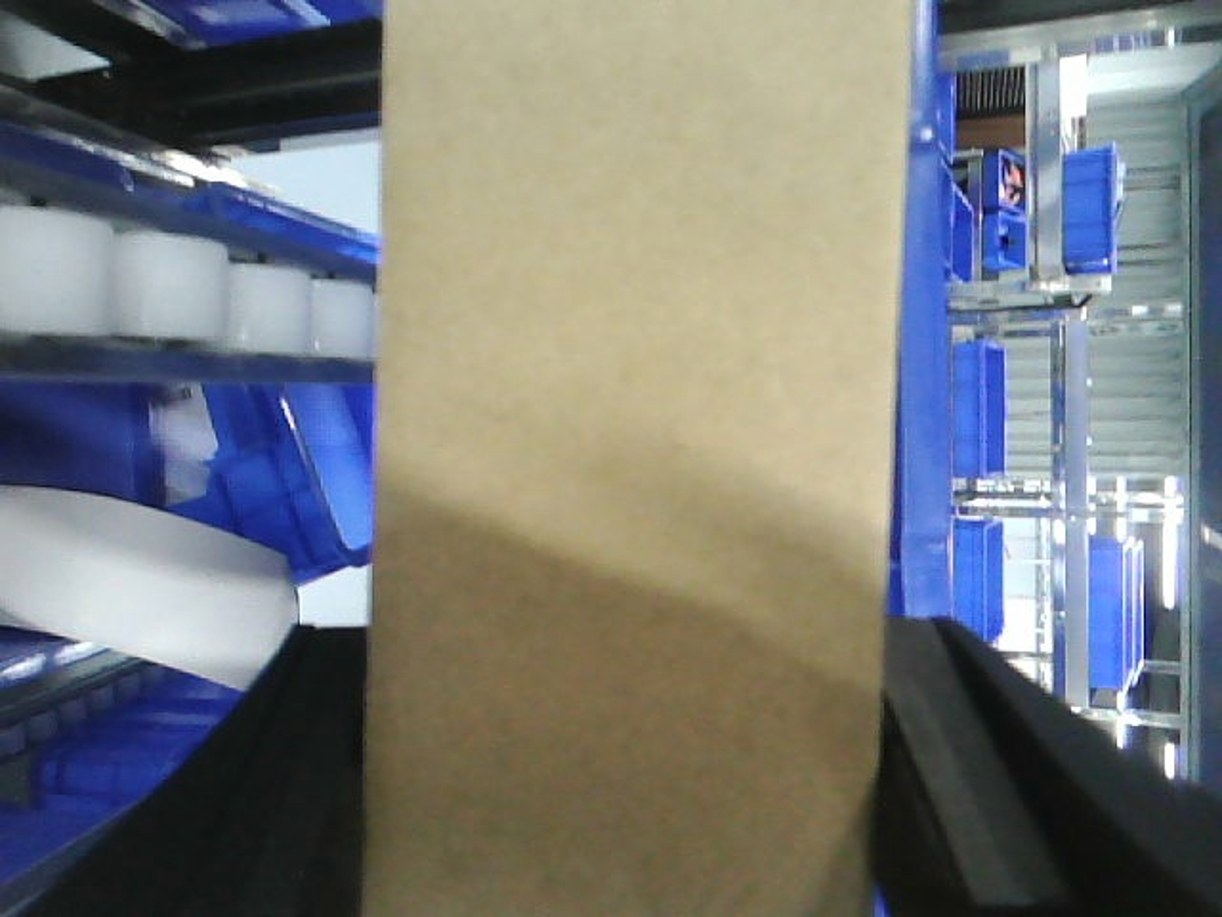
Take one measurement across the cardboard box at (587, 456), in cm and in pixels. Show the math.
Actual span ≈ 4.9 cm
Opposite edges: (378, 451), (890, 465)
Apparent span = √((890 - 378)² + (465 - 451)²) = 512 px
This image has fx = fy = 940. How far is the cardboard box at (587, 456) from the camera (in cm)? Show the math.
Distance from the camera = focal length × actual span / apparent span = 940 × 4.9 / 512 = 9.0 cm
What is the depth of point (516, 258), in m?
0.089
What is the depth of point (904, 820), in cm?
8.6
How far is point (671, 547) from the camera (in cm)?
9.0
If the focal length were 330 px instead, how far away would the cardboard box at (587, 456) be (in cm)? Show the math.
Distance from the camera = focal length × actual span / apparent span = 330 × 4.9 / 512 = 3.2 cm
